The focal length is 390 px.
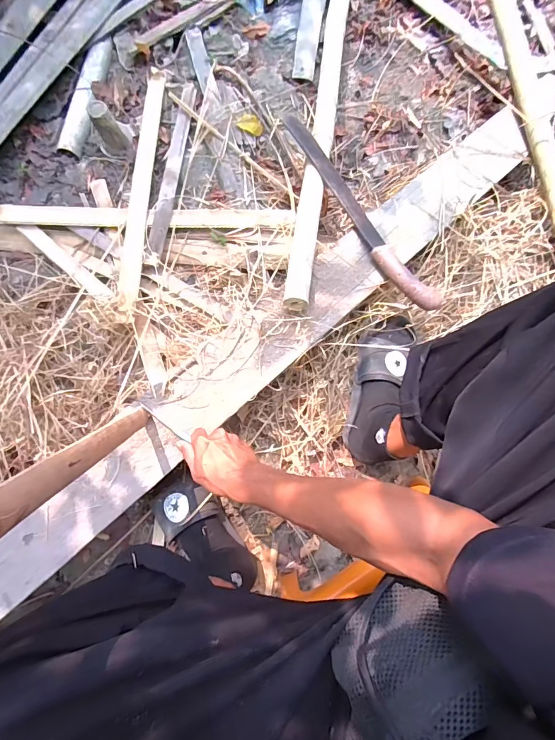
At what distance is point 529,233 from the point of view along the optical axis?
72.7cm

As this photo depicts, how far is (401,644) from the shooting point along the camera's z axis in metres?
0.30

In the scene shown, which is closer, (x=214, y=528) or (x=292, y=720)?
(x=292, y=720)

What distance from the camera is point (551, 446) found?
33.5 centimetres

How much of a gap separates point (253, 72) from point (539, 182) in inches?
23.98

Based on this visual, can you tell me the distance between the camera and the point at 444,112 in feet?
2.66

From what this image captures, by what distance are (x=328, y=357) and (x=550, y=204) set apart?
48.6 cm

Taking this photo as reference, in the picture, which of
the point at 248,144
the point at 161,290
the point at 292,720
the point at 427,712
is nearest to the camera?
the point at 427,712

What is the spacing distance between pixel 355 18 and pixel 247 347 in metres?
0.80

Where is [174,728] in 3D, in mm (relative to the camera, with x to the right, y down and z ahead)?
(-76, 266, 293)

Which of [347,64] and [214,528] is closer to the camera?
[214,528]

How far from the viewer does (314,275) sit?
627mm

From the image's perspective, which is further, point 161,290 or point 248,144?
point 248,144

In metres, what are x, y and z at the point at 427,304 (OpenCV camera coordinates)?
(0.236, -0.103, 0.619)

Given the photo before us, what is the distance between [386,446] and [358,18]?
0.91m

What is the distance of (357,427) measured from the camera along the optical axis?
2.195 feet

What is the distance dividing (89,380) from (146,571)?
358mm

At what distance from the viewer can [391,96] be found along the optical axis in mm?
823

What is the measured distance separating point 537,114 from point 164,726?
3.247 feet

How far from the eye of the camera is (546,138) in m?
0.69

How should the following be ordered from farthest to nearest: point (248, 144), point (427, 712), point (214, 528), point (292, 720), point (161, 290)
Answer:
1. point (248, 144)
2. point (161, 290)
3. point (214, 528)
4. point (292, 720)
5. point (427, 712)

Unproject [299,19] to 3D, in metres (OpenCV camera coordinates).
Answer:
(0.045, -0.735, 0.826)

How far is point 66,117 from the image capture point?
0.81 meters
